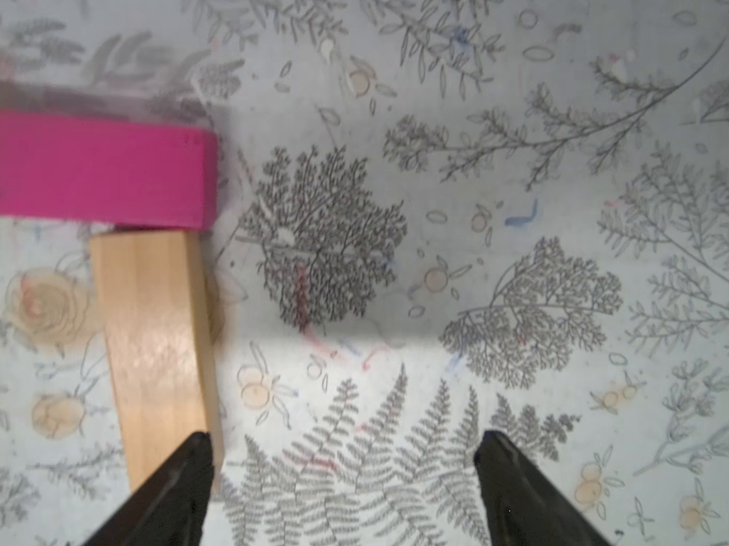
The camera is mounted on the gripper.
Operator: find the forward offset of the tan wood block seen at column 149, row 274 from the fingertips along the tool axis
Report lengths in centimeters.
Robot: ~3.7 centimeters
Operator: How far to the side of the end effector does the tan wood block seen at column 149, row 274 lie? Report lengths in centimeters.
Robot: left 6.4 centimeters
